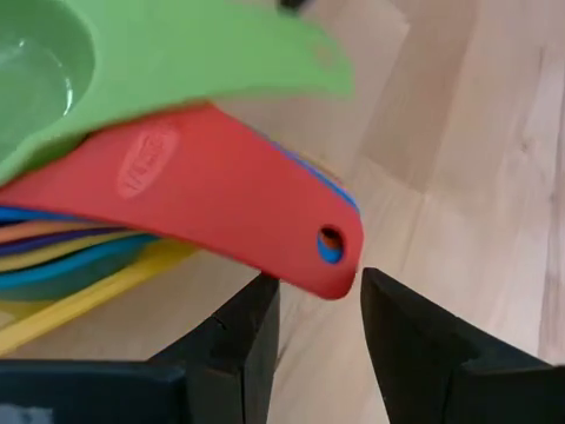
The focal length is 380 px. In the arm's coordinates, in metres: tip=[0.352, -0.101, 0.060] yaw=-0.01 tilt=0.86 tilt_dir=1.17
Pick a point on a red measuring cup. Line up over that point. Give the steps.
Red measuring cup: at (211, 190)
Going straight down, the gripper lands at: (318, 283)
Gap right in the picture ~ -0.036 m
Gap up in the picture ~ 0.016 m
Picture right, in the arm's axes = (cos(yaw), sin(yaw)) = (cos(-0.01), sin(-0.01)) = (1.000, -0.010)
Picture up, in the arm's axes = (-sin(yaw), cos(yaw)) = (0.010, 1.000)
Move = gap right * picture right + gap up * picture up = -0.036 * (1.000, -0.010) + 0.016 * (0.010, 1.000) = (-0.036, 0.016) m
Goal = tip + move = (0.352, -0.101) + (-0.036, 0.016) = (0.316, -0.085) m
Distance to move = sqrt((-0.036)**2 + 0.016**2) = 0.039 m
Lined up before the move (within 0.02 m)? 0.039 >= 0.02, so no
